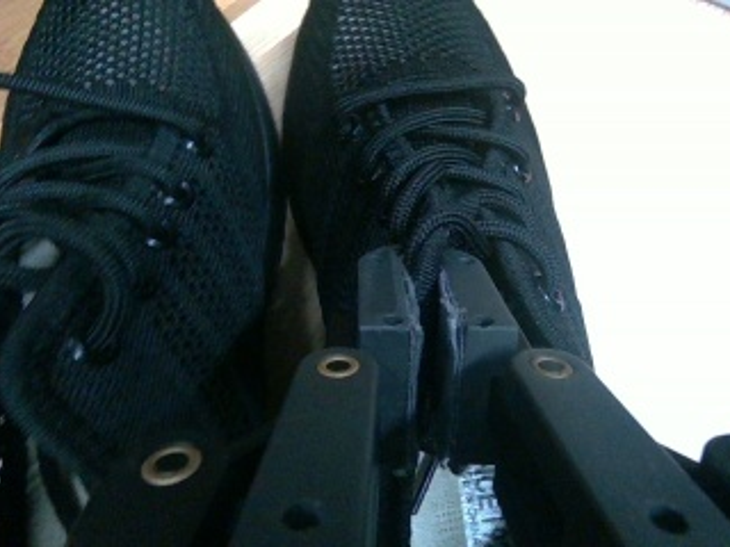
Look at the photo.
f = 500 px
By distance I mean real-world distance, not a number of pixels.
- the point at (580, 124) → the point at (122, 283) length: 211 mm
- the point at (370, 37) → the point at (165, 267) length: 106 mm
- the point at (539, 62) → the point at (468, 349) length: 207 mm
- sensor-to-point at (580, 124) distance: 232 mm
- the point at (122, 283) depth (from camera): 110 mm
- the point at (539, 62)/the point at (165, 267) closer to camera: the point at (165, 267)
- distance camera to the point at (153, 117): 138 mm
